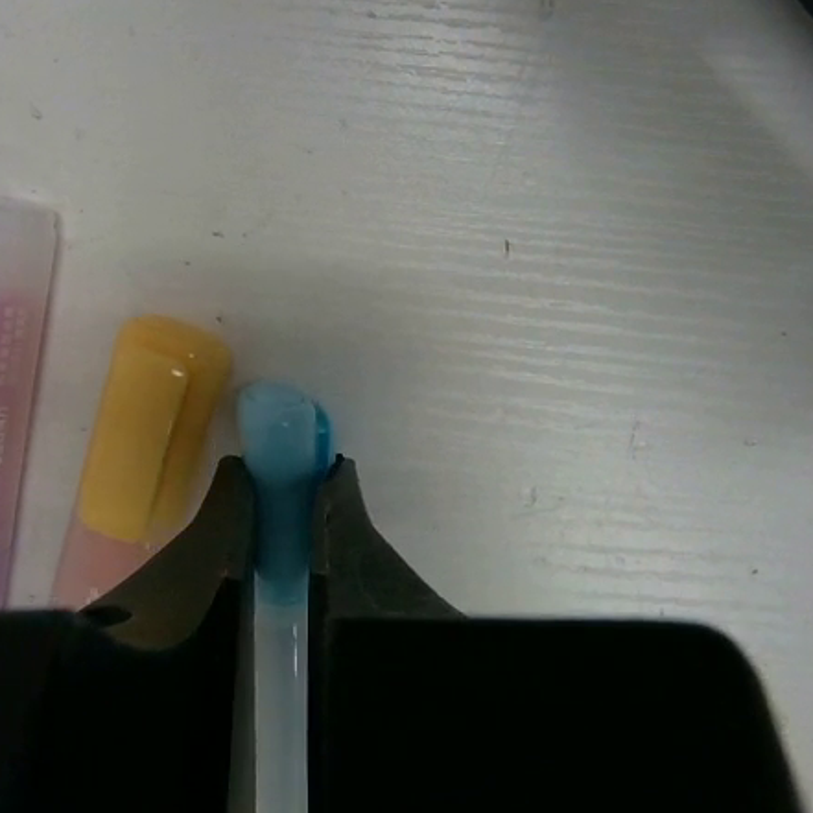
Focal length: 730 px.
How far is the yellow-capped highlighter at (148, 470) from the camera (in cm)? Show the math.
Actual size ≈ 2.2 cm
Edge pixels: (88, 454), (193, 482)
Size in the image = sqrt((193 - 88)^2 + (482 - 454)^2) = 109 px
Distance = focal length * actual size / size in the image = 730 * 2.2 / 109 = 14.7 cm
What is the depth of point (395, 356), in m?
0.151
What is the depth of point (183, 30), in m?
0.141
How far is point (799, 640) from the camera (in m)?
0.155
